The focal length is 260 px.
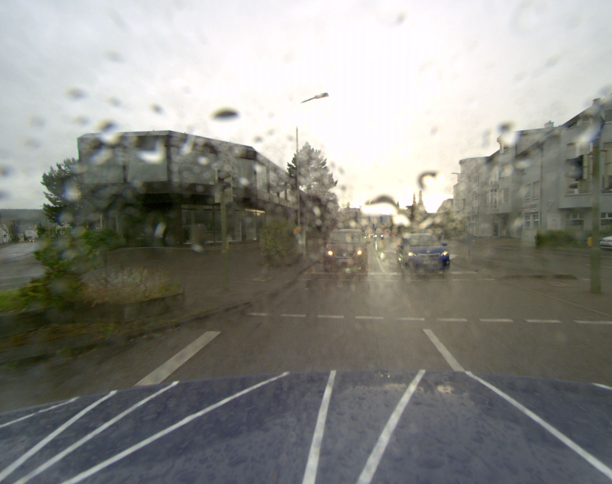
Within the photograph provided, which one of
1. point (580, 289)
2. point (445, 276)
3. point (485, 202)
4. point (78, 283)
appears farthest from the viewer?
point (485, 202)

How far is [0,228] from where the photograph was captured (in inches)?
3484

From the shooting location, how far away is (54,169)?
25041 millimetres

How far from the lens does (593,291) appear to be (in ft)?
16.4

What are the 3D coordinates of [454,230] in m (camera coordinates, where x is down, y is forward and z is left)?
(-2.27, 47.63, -28.77)

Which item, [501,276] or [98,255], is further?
[501,276]

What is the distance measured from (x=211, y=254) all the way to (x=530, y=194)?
101 ft

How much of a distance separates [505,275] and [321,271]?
6629 mm

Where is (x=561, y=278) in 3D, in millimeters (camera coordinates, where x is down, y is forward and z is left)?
(1065, 6802, -7383)

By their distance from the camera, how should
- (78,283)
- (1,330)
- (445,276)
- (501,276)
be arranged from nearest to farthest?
(1,330) < (78,283) < (501,276) < (445,276)

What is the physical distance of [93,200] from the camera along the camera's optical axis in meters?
17.6

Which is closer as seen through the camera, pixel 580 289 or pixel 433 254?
pixel 580 289

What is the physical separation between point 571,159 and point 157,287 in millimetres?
30842

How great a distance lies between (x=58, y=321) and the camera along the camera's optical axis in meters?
4.66

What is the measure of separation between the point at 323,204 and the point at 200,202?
26.6 m

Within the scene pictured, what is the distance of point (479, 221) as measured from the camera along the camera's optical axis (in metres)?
33.3

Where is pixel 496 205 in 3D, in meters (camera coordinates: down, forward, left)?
(-4.54, 29.97, -23.68)

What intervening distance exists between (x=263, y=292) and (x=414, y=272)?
530 centimetres

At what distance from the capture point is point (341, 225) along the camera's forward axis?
190 ft

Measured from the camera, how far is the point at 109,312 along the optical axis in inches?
187

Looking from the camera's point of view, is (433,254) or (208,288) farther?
(433,254)

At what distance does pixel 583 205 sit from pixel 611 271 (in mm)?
17477

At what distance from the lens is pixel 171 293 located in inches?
223
